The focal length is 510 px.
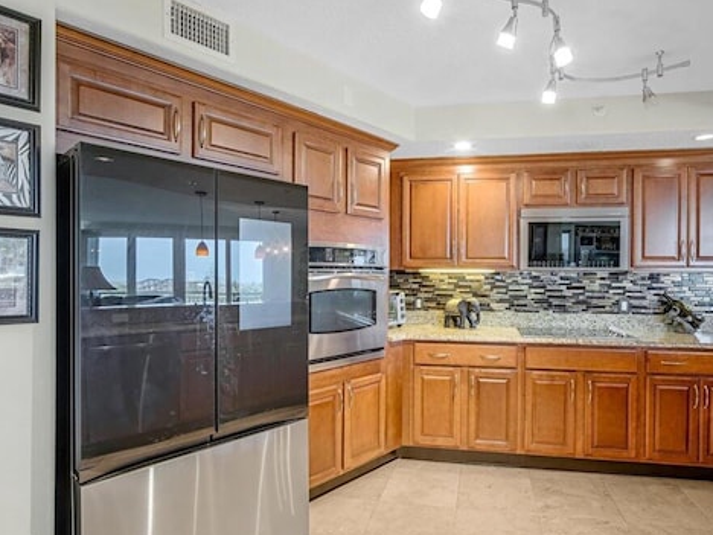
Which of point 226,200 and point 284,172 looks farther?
point 284,172

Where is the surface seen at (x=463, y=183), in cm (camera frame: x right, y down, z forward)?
(83, -64, 387)

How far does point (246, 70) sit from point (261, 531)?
2054 mm

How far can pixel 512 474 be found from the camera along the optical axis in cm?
332

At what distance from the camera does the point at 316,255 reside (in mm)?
2989

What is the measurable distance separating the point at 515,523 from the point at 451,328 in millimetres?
1546

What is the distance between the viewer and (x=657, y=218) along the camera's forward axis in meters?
3.45

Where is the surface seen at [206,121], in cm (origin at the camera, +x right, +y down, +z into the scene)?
(-68, -68, 246)

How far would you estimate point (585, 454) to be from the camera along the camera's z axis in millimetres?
3280

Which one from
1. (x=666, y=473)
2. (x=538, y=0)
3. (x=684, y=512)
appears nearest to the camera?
(x=538, y=0)

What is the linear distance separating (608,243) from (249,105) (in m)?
2.58

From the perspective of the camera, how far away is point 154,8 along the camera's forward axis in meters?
2.10

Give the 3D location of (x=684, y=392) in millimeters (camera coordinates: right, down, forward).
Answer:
(2116, 805, 3106)

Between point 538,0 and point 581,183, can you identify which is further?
point 581,183

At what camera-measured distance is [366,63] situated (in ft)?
9.23

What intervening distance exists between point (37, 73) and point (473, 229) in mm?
2821

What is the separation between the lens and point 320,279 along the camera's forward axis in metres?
2.98

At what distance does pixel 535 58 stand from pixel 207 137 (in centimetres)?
169

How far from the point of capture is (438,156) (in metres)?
3.86

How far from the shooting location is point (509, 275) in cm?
408

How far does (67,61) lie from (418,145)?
7.13 ft

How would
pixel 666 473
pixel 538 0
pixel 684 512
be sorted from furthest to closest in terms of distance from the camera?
pixel 666 473, pixel 684 512, pixel 538 0

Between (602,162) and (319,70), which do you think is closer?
(319,70)
